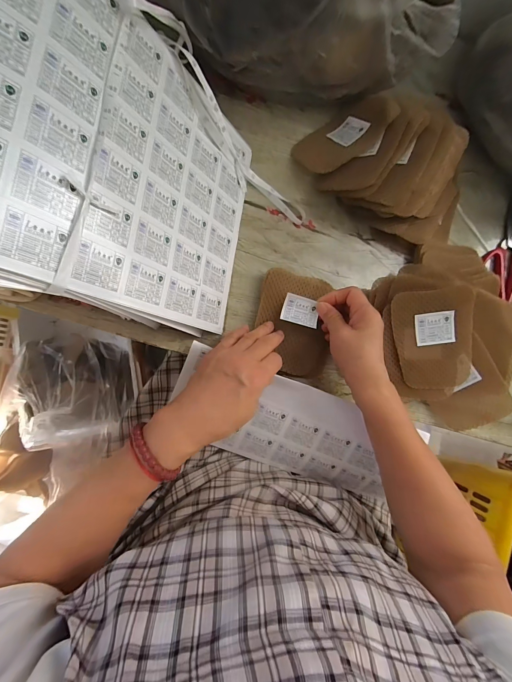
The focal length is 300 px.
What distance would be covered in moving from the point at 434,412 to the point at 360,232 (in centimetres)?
27.2

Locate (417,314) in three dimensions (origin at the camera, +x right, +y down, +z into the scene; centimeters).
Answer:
(20.6, -3.4, 38.2)

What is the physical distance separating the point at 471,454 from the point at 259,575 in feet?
3.55

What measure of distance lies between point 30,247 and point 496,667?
16.88 inches

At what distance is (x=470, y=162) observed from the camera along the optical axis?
465 mm

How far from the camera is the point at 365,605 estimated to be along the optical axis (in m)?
0.20

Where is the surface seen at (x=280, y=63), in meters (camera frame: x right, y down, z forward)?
(0.027, -0.311, 0.334)

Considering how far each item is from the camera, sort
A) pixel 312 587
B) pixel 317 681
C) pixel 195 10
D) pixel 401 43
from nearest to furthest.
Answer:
pixel 317 681
pixel 312 587
pixel 195 10
pixel 401 43

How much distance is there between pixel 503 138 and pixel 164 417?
0.58 m

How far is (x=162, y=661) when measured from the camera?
16.2 cm

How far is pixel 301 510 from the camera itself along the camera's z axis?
0.34 meters

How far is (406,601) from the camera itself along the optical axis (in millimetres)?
226

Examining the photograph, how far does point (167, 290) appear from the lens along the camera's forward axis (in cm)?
30.3

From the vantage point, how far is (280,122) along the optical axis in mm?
423

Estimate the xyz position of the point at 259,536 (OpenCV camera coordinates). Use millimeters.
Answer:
(3, 164, 250)

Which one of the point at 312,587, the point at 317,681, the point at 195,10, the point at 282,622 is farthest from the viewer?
the point at 195,10

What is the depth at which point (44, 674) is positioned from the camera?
0.533 ft

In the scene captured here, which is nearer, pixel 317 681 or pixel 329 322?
pixel 317 681

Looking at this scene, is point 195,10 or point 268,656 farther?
point 195,10

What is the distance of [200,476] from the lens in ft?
1.21

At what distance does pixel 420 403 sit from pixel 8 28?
536 millimetres

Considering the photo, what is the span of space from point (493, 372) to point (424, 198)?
243 mm
